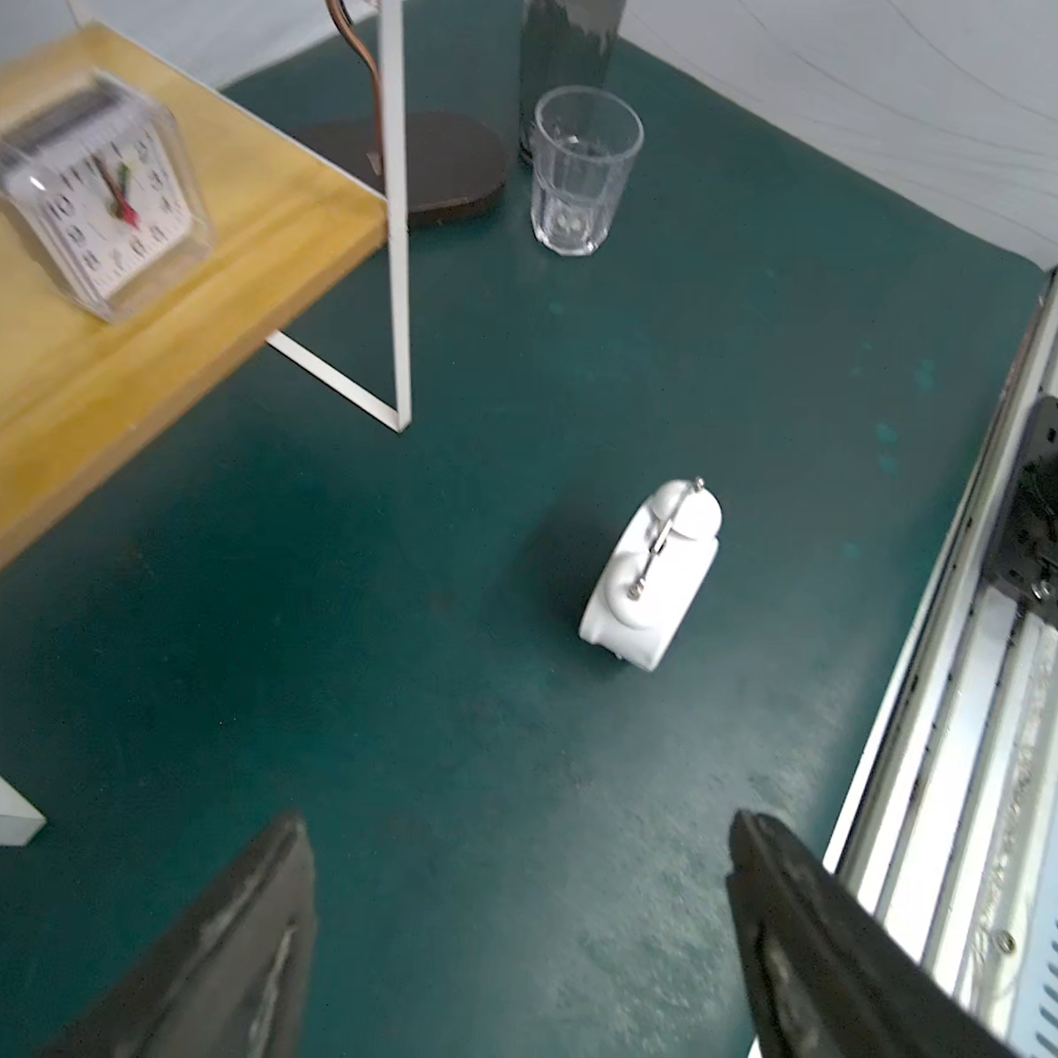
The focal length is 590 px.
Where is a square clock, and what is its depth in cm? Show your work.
Position in the image: (82, 170)
Edge pixels: (27, 248), (184, 144)
Size in pixels = √((184 − 27)² + (248 − 144)²) = 188 px
Real size ≈ 6.3 cm
Depth = focal length × real size ÷ size in pixels = 590 × 6.3 ÷ 188 = 19.8 cm
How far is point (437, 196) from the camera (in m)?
0.48
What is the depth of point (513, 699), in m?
0.35
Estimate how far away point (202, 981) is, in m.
0.06
